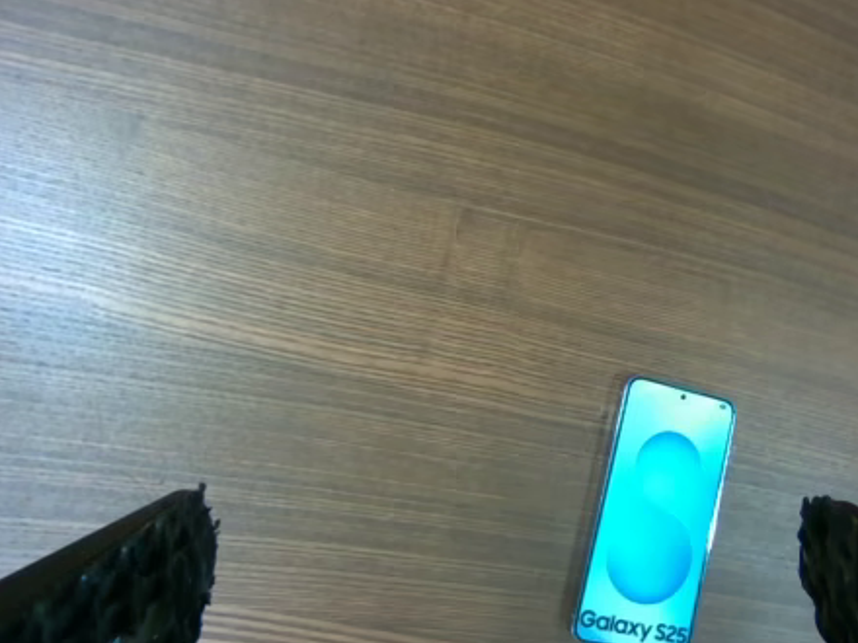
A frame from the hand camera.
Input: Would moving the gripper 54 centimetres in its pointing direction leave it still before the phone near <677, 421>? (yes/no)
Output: No.
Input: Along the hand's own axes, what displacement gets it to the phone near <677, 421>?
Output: 3.5 inches right / 5.7 inches down / 8.8 inches forward.
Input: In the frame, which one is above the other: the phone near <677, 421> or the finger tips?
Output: The phone near <677, 421>.
